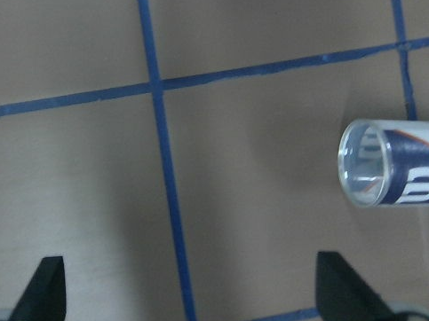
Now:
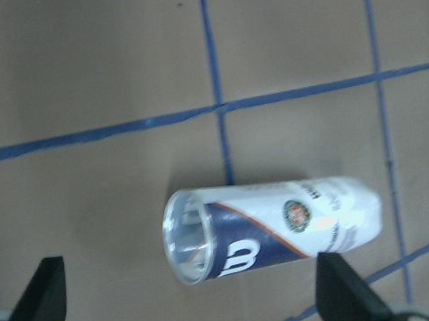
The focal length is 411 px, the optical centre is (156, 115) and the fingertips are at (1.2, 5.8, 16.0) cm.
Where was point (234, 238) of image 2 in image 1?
[414, 165]
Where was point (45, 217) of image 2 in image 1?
[228, 137]
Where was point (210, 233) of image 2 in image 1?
[387, 159]
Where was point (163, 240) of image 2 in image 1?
[338, 168]
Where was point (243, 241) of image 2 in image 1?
[425, 168]
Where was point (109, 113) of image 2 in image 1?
[287, 49]
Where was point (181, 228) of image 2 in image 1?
[357, 157]
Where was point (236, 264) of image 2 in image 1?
[416, 192]
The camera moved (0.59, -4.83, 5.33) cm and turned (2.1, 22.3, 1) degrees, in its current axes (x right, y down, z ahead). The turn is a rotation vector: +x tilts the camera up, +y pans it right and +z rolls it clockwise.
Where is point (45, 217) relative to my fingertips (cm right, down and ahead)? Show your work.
Same point in image 1: (228, 137)
Lens distortion: small
Without the rotation = (228, 137) rotated by (-2.1, -22.3, -1) degrees = (66, 153)
Shift in y = 153 - 217 = -64 px
Pixels from centre = 153 - 115 = 38 px
Depth = (focal length * move down - pixels from centre * move ahead) / shift = (411 * (-4.83) - 38 * 5.33) / (-64) = (-1985.13 - 202.54) / (-64) = -2187.67 / (-64) = 34.2 cm
Right of the camera = (x - centre x) * depth / focal length = (45 - 156) * 34.2 / 411 = -9.2 cm
Down from the camera = (y - centre y) * depth / focal length = (217 - 115) * 34.2 / 411 = 8.5 cm
Offset = (right, down, depth) - fingertips = (-9.2, 8.5, 34.2) - (1.2, 5.8, 16.0) = (-10.4, 2.7, 18.2) cm
Between the fingers? no
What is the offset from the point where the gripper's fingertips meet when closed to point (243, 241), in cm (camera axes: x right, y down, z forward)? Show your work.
Same point in image 1: (425, 168)
Lens distortion: small
Without the rotation = (425, 168) rotated by (-2.1, -22.3, -1) degrees = (237, 172)
Shift in y = 172 - 241 = -69 px
Pixels from centre = 172 - 115 = 57 px
Depth = (focal length * move down - pixels from centre * move ahead) / shift = (411 * (-4.83) - 57 * 5.33) / (-69) = (-1985.13 - 303.81) / (-69) = -2288.94 / (-69) = 33.2 cm
Right of the camera = (x - centre x) * depth / focal length = (243 - 156) * 33.2 / 411 = 7.0 cm
Down from the camera = (y - centre y) * depth / focal length = (241 - 115) * 33.2 / 411 = 10.2 cm
Offset = (right, down, depth) - fingertips = (7.0, 10.2, 33.2) - (1.2, 5.8, 16.0) = (5.8, 4.4, 17.2) cm
Between the fingers? no
